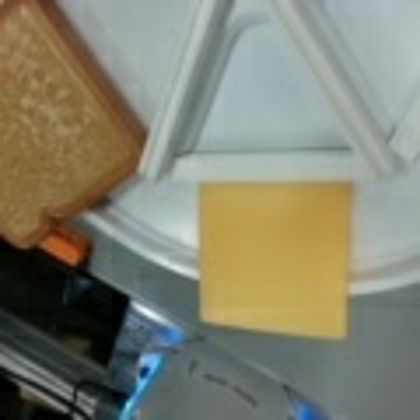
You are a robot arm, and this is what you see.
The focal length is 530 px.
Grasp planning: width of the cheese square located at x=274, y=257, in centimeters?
6.2 cm
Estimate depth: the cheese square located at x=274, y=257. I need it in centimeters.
21.5 cm
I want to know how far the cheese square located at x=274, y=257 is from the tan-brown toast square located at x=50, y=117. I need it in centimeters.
10.8 cm
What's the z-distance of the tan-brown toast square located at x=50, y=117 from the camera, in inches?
8.6 in
